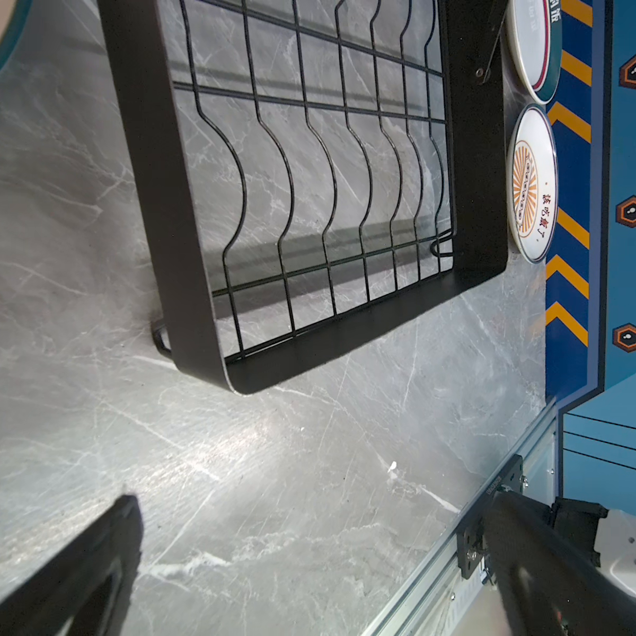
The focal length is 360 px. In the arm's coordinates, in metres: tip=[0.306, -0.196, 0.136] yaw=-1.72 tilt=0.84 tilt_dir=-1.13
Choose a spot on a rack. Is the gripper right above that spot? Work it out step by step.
Rack: pixel (321, 188)
Where the gripper would land: (158, 409)
Gap right in the image ≈ 0.107 m
Gap up in the image ≈ 0.123 m
Image right, in the arm's axes = (cos(yaw), sin(yaw)) = (cos(-1.72), sin(-1.72)) = (-0.149, -0.989)
Image up, in the arm's axes = (-sin(yaw), cos(yaw)) = (0.989, -0.149)
Move = gap right · image right + gap up · image up = 0.107 · (-0.149, -0.989) + 0.123 · (0.989, -0.149) = (0.106, -0.124) m
Goal = tip + move = (0.306, -0.196) + (0.106, -0.124) = (0.412, -0.320) m
Distance to move = √(0.106² + (-0.124)²) = 0.163 m
Lined up (within 0.02 m)? 0.163 ≥ 0.02, so no
